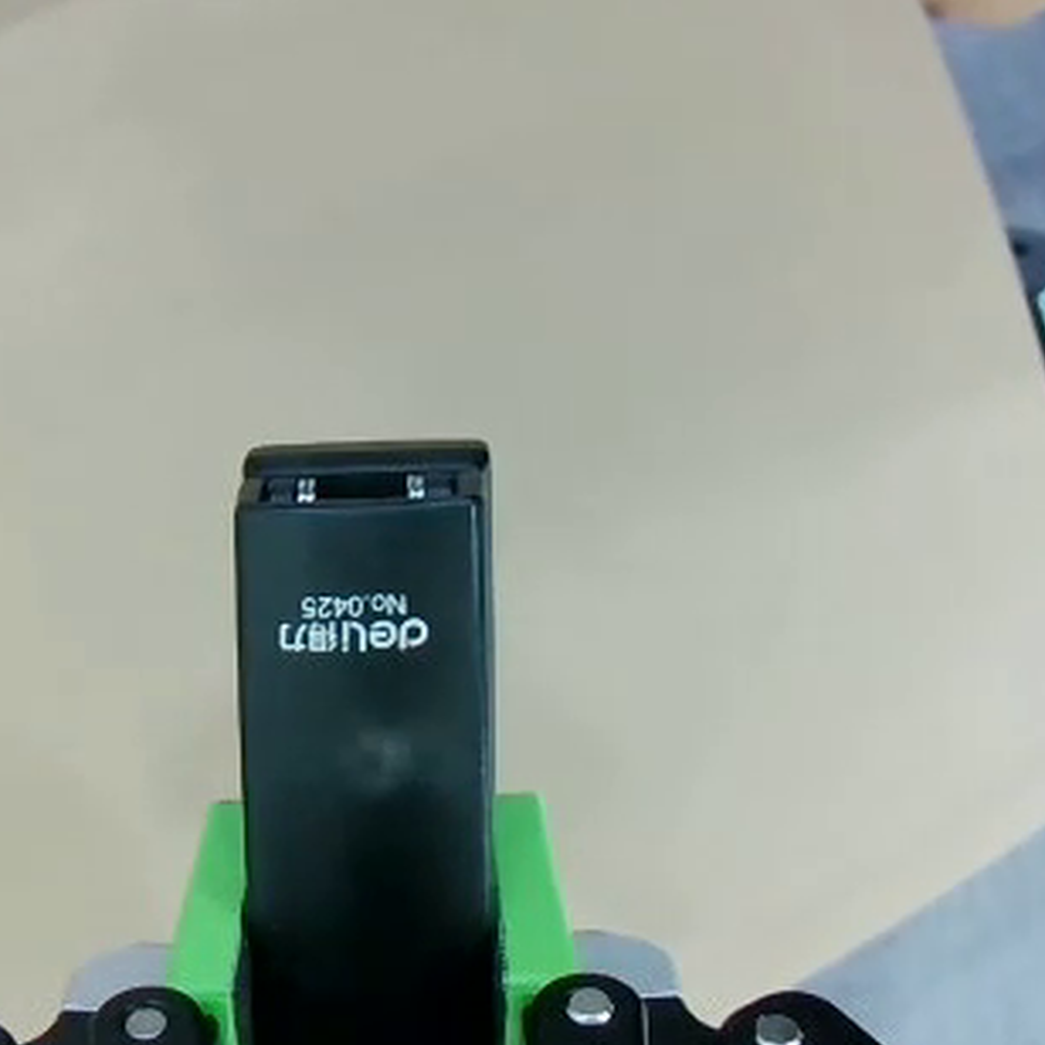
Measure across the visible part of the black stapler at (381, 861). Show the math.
Real span ≈ 2.6 cm
Opposite edges: (244, 866), (495, 858)
Span in the image = √((495 − 244)² + (866 − 858)²) = 251 px
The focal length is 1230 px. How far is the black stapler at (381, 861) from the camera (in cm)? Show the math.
Distance = focal length × real span ÷ span in the image = 1230 × 2.6 ÷ 251 = 12.7 cm
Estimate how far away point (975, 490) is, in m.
0.472
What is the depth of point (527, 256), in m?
0.426
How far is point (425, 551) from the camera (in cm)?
12.3
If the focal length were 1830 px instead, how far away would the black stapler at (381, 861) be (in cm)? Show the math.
Distance = focal length × real span ÷ span in the image = 1830 × 2.6 ÷ 251 = 19.0 cm
